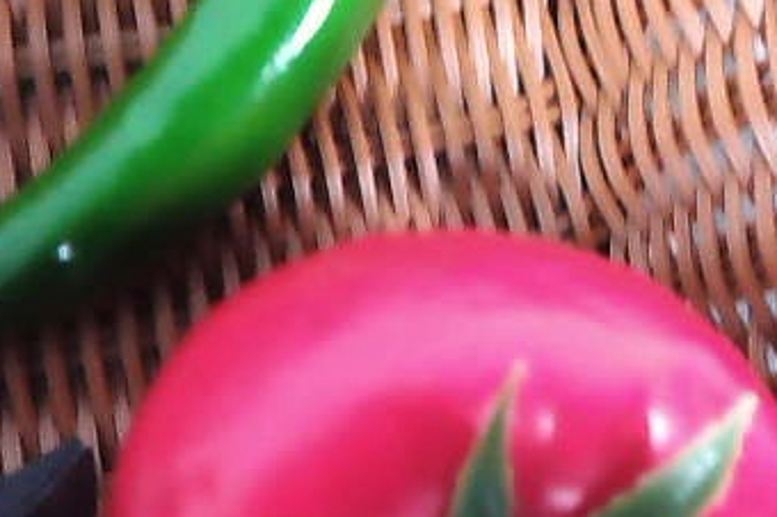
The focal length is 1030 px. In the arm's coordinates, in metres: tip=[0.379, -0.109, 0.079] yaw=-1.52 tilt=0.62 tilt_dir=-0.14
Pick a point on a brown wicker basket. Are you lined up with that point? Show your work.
Brown wicker basket: pixel (657, 51)
Going straight down, the gripper lands at: (466, 463)
Error right in the picture ≈ 0.033 m
Error up in the picture ≈ 0.063 m
Picture right, in the arm's axes = (cos(yaw), sin(yaw)) = (cos(-1.52), sin(-1.52)) = (0.051, -0.999)
Picture up, in the arm's axes = (-sin(yaw), cos(yaw)) = (0.999, 0.051)
Move = error right · picture right + error up · picture up = 0.033 · (0.051, -0.999) + 0.063 · (0.999, 0.051) = (0.065, -0.030) m
New position = tip + move = (0.379, -0.109) + (0.065, -0.030) = (0.444, -0.139) m
Length of the move = √(0.065² + (-0.030)²) = 0.072 m
Lined up (within 0.02 m)? 0.072 ≥ 0.02, so no
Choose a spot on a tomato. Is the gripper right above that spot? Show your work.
Tomato: pixel (300, 440)
Going straight down, the gripper lands at: (466, 463)
Error right in the picture ≈ -0.019 m
Error up in the picture ≈ 0.002 m
Picture right, in the arm's axes = (cos(yaw), sin(yaw)) = (cos(-1.52), sin(-1.52)) = (0.051, -0.999)
Picture up, in the arm's axes = (-sin(yaw), cos(yaw)) = (0.999, 0.051)
Move = error right · picture right + error up · picture up = -0.019 · (0.051, -0.999) + 0.002 · (0.999, 0.051) = (0.001, 0.019) m
New position = tip + move = (0.379, -0.109) + (0.001, 0.019) = (0.380, -0.090) m
Length of the move = √(0.001² + 0.019²) = 0.019 m
Lined up (within 0.02 m)? 0.019 < 0.02, so yes
